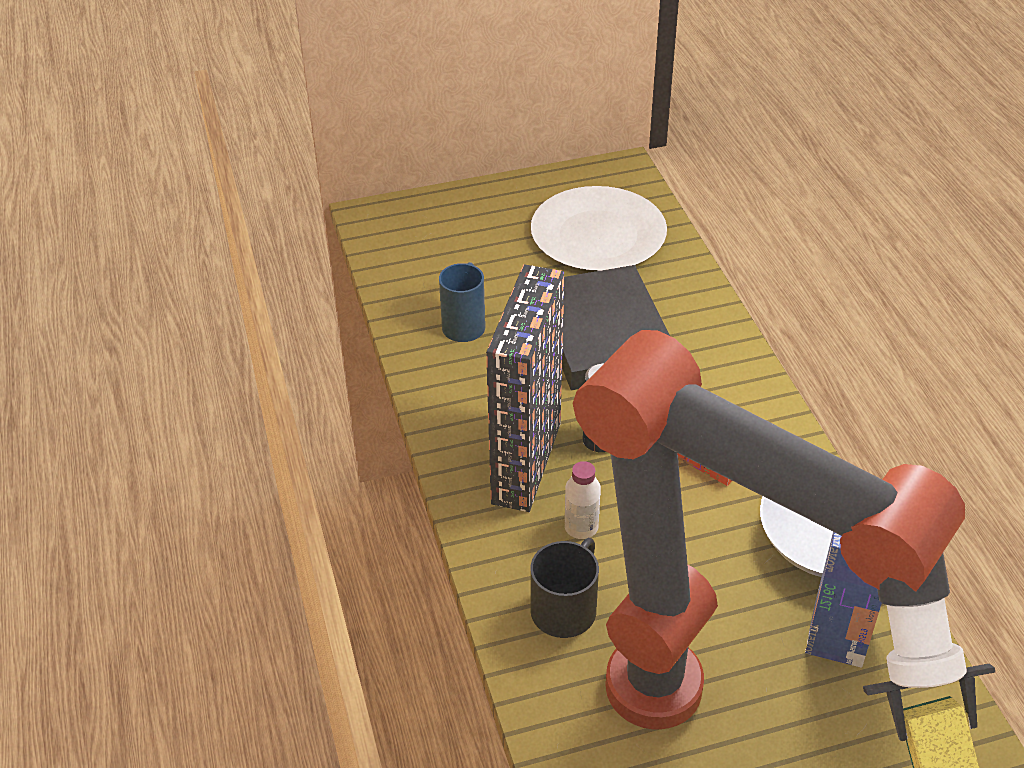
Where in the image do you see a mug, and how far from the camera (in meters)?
[564,577], 1.759 meters

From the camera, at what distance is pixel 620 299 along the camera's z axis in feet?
6.94

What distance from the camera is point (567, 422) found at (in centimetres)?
198.1

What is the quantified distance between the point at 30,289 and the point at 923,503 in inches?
102.01

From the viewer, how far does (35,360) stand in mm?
3157

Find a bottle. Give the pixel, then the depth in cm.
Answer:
(582, 501), 177.1 cm

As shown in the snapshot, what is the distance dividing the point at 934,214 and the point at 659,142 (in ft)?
2.49

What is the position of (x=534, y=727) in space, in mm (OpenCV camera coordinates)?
(27, 412, 1622)

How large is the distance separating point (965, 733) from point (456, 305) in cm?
100.3

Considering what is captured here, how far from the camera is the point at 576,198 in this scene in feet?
7.69

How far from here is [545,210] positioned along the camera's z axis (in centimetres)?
231.7

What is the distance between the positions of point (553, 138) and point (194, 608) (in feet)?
3.76

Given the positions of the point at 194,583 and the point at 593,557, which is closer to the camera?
the point at 593,557

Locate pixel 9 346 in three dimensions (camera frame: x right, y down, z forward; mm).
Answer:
(-1187, -89, 3192)

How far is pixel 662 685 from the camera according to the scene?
5.224 feet

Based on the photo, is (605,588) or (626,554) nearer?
(626,554)

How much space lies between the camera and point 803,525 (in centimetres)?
183.4

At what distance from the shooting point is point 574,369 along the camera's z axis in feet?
6.57
